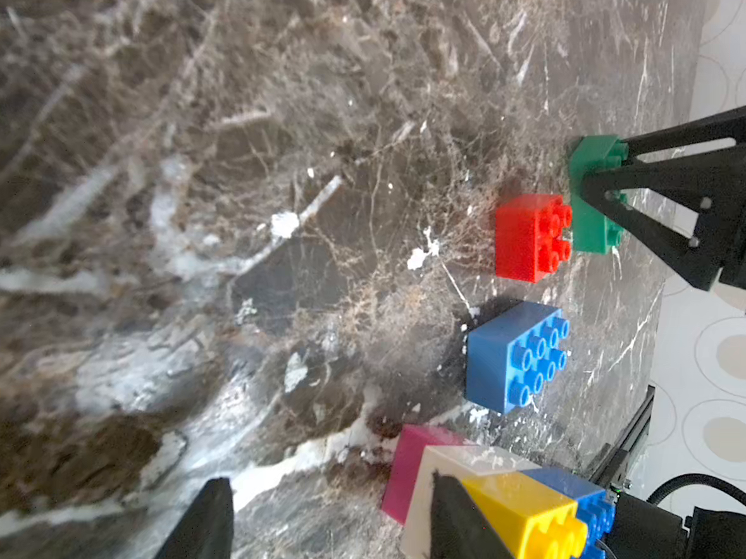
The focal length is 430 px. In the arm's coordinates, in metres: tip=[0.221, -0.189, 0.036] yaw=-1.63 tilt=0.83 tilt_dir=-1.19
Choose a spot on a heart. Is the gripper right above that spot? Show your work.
Heart: at (516, 513)
Going straight down, the gripper lands at: (256, 449)
Error right in the picture ≈ 0.042 m
Error up in the picture ≈ -0.012 m
Picture right, in the arm's axes = (cos(yaw), sin(yaw)) = (cos(-1.63), sin(-1.63)) = (-0.059, -0.998)
Picture up, in the arm's axes = (-sin(yaw), cos(yaw)) = (0.998, -0.059)
Move = error right · picture right + error up · picture up = 0.042 · (-0.059, -0.998) + (-0.012) · (0.998, -0.059) = (-0.014, -0.041) m
Target = tip + move = (0.221, -0.189) + (-0.014, -0.041) = (0.207, -0.230) m
Distance to move = √((-0.014)² + (-0.041)²) = 0.043 m
Lined up (within 0.02 m)? 0.043 ≥ 0.02, so no
